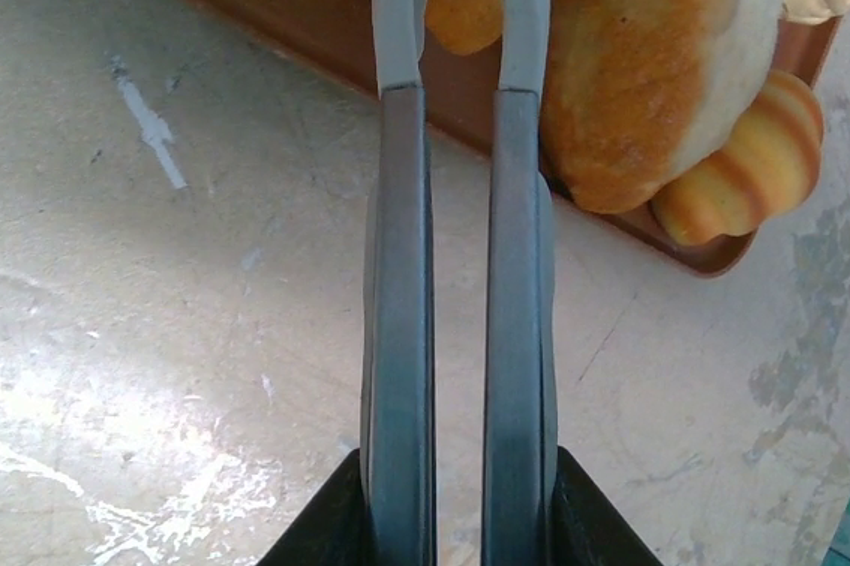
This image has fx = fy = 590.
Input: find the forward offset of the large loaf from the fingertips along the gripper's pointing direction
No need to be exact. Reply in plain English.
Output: Still 0.12 m.
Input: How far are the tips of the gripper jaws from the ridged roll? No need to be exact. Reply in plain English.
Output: Looks like 0.20 m.
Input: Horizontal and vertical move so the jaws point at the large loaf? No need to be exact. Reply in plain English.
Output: Approximately 0.06 m to the right and 0.05 m up.
